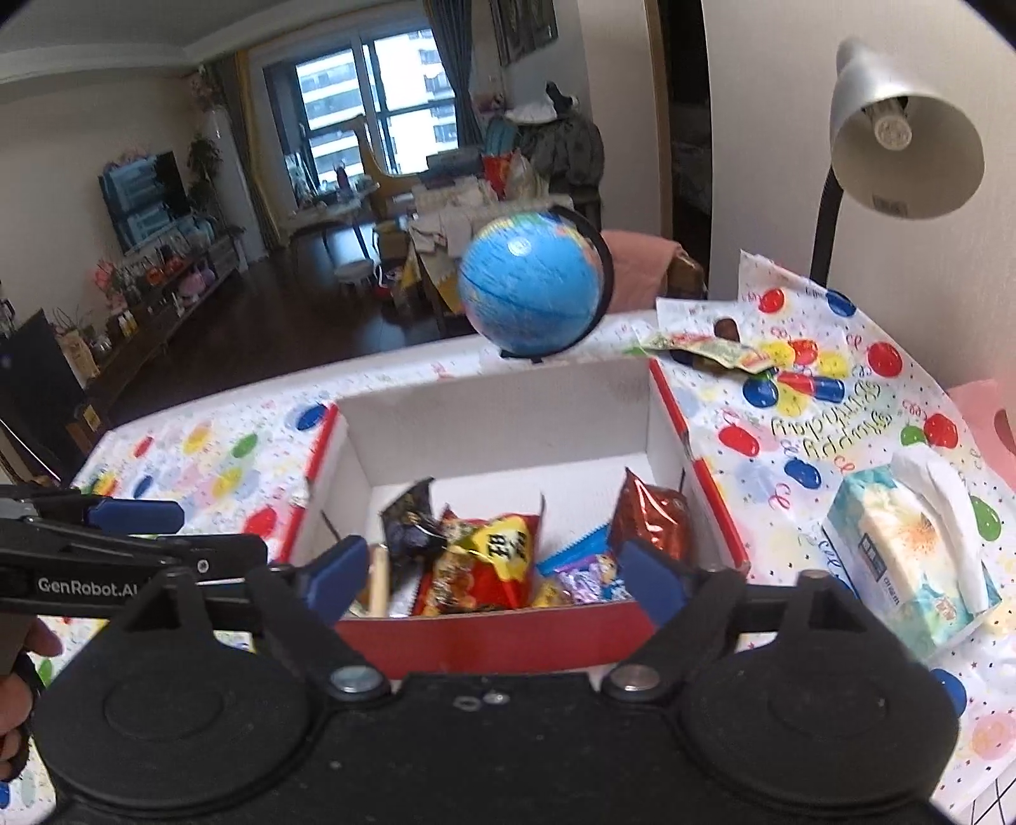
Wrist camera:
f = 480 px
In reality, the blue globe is 5.2 inches wide.
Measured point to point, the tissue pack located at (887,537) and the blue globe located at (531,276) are 13.8 inches apart.
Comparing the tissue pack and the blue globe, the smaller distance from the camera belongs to the tissue pack.
